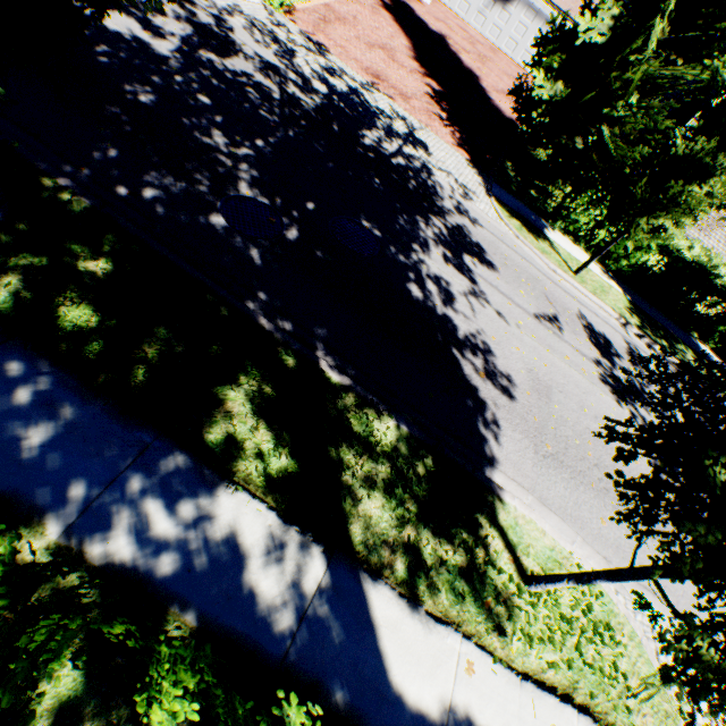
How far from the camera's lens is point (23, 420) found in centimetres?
337

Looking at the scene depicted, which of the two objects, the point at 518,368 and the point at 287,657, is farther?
the point at 518,368

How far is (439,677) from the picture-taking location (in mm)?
3768

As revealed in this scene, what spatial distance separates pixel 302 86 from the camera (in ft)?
34.7

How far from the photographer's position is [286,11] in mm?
13688

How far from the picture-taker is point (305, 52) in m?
12.1

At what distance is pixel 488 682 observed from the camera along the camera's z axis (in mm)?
3957

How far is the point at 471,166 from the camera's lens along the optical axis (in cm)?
1372

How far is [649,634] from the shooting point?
5.40 metres

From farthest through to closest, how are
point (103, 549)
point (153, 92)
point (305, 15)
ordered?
point (305, 15), point (153, 92), point (103, 549)

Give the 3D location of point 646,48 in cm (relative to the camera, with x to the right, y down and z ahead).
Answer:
(853, -948, 1094)

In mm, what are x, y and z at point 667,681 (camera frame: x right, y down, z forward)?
(2378, 2484, 2834)

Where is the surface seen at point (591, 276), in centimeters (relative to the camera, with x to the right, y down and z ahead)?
(806, -306, 1280)

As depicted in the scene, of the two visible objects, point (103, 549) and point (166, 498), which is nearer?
point (103, 549)

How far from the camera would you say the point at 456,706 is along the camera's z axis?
3.70 meters

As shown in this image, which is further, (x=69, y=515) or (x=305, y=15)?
(x=305, y=15)

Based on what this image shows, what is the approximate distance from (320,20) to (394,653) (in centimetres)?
1994

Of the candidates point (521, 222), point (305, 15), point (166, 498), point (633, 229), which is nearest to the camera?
point (166, 498)

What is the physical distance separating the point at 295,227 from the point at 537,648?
24.2ft

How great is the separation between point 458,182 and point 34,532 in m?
13.1

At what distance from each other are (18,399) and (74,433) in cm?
59

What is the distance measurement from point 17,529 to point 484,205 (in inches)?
516

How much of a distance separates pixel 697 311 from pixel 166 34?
19.9 metres
